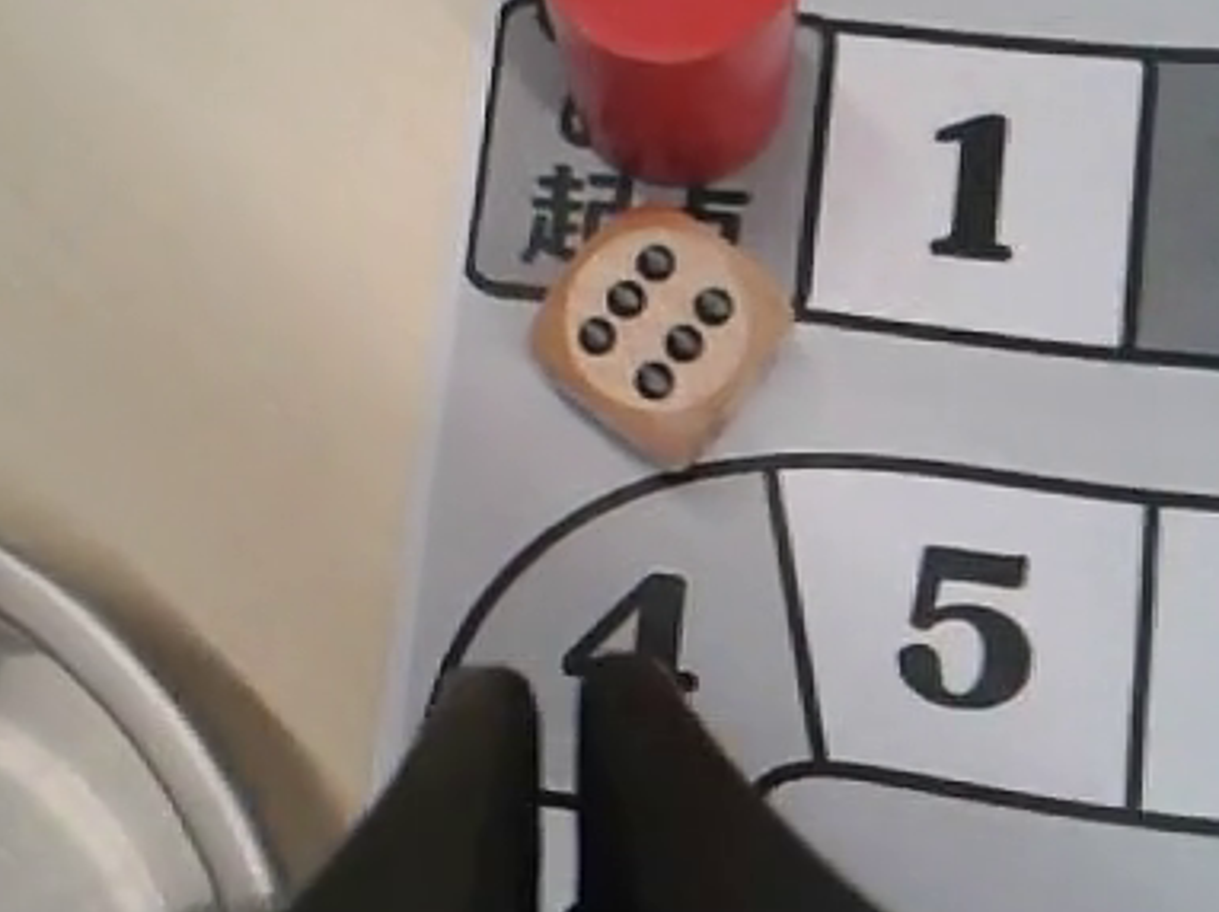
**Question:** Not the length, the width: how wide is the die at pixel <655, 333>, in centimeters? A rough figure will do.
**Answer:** About 3 cm, judging by the image.

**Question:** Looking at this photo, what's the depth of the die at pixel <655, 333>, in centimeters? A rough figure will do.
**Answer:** 21 cm from the camera.

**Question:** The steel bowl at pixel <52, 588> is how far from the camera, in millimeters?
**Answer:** 205 mm from the camera.

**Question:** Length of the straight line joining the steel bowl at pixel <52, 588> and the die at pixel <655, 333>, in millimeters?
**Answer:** It comes to 87 mm.

